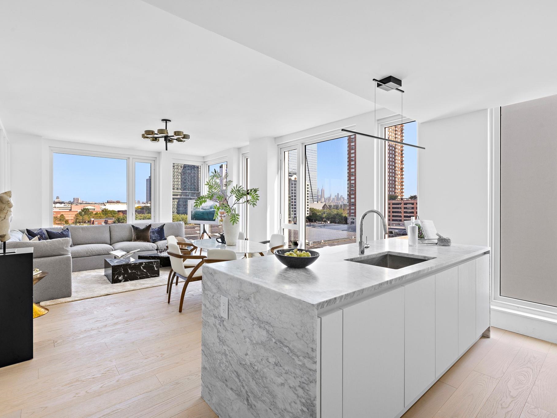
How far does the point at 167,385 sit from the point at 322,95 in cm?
333

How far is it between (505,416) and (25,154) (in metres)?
7.56

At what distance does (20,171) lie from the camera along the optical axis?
5632mm

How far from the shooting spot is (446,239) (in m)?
3.10

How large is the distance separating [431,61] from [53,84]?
3.75m

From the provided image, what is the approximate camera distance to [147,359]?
96.7 inches

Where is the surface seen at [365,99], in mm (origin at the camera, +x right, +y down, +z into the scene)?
(1055, -1336, 3830)

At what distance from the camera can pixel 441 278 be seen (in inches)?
84.0

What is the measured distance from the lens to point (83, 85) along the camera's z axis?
3346mm

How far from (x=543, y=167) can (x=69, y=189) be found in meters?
7.90

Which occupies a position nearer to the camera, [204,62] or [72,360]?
[72,360]

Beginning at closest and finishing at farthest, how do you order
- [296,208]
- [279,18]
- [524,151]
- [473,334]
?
[279,18], [473,334], [524,151], [296,208]

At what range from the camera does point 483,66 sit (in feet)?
7.70

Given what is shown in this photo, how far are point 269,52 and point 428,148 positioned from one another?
2.48 metres

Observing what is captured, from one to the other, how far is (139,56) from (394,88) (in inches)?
88.7

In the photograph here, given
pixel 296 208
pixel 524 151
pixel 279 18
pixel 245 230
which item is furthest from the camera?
pixel 245 230

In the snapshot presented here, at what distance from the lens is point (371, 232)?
450 centimetres

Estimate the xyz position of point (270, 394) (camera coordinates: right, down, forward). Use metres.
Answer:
(-0.04, 0.88, 1.46)

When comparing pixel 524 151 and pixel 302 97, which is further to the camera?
pixel 302 97

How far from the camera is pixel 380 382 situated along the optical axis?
1.60 m

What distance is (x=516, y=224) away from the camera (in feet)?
10.7

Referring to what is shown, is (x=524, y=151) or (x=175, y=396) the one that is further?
(x=524, y=151)

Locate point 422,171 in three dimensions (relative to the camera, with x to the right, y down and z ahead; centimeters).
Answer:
(175, -45, 383)
